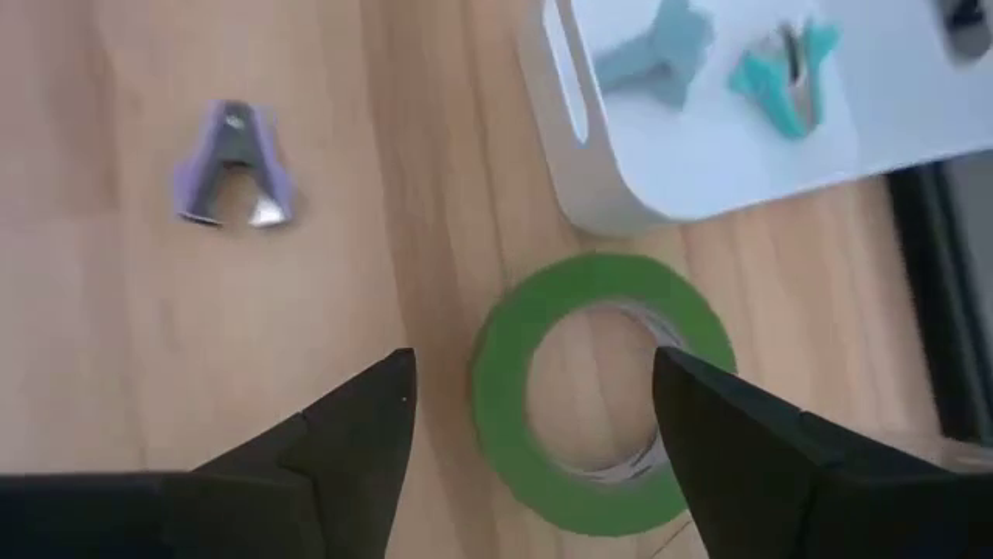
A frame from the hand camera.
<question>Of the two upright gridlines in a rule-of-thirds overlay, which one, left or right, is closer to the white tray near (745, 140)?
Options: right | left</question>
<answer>right</answer>
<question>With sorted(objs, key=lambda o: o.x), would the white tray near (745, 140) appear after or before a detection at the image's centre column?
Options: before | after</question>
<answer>after</answer>
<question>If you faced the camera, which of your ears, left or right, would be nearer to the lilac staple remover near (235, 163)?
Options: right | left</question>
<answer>right</answer>
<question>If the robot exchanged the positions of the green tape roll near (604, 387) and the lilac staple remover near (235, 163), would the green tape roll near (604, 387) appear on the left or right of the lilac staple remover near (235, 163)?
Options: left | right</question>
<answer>left</answer>
